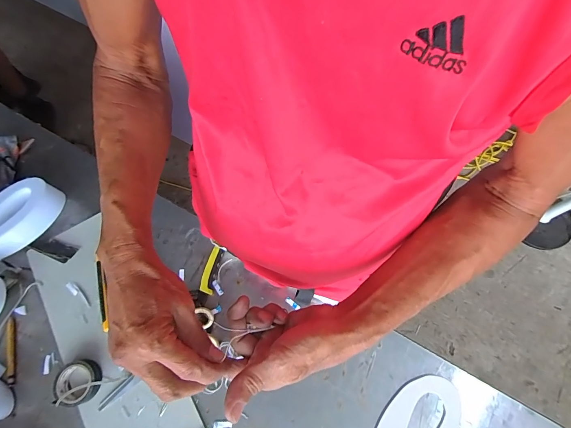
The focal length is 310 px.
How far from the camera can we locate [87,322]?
18.67 inches

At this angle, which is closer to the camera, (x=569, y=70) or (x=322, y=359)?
(x=569, y=70)

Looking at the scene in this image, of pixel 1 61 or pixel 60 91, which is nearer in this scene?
pixel 1 61

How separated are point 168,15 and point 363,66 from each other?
164mm

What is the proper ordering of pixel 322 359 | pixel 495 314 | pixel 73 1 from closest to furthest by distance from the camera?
pixel 322 359
pixel 495 314
pixel 73 1

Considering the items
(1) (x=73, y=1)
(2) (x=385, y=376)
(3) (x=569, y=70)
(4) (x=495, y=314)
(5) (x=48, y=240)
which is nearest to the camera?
(3) (x=569, y=70)

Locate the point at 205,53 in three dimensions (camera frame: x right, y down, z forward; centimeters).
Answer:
(-5.8, -11.7, 22.9)

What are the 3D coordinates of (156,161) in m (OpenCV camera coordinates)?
(-0.145, -0.059, 0.351)

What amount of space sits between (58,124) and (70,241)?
1.274m

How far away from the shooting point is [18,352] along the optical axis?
46.6 centimetres

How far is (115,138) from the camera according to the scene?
0.321m

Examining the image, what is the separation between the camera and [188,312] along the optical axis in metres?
0.287

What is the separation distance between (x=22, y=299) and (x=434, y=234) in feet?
1.964

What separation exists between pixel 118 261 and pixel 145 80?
0.212m

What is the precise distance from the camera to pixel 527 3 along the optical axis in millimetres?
135

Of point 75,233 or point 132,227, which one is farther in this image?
point 75,233

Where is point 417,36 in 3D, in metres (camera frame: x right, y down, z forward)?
(0.066, -0.088, 0.156)

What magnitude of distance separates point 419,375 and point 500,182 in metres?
0.299

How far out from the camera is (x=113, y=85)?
330 mm

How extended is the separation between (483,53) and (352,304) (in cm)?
22.7

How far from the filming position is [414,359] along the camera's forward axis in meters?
0.459

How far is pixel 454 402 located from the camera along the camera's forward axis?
435 mm

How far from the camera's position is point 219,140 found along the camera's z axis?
0.297 m
